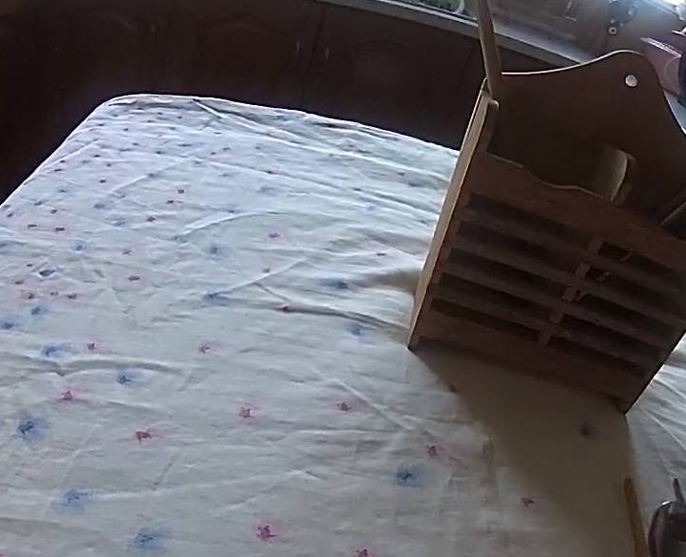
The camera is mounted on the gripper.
Give the depth of the surface at (75, 315) relative to the camera. Answer in a sentence. The camera is separated from the surface at (75, 315) by 0.285 metres.
Need depth of the surface at (115, 6) from the camera. Answer in a sentence. The surface at (115, 6) is at a depth of 1.248 metres.
Depth-wise, which is further back, the surface at (105, 163) or the surface at (549, 365)? Answer in a sentence. Comparing how far the surface at (105, 163) and the surface at (549, 365) are from the camera, the farther is the surface at (105, 163).
Assess if the surface at (131, 241) is at a larger distance from the camera than the surface at (666, 494). Yes or no? Yes.
For this image, is the surface at (140, 231) less than 0.8 metres away from the camera? Yes or no? Yes.
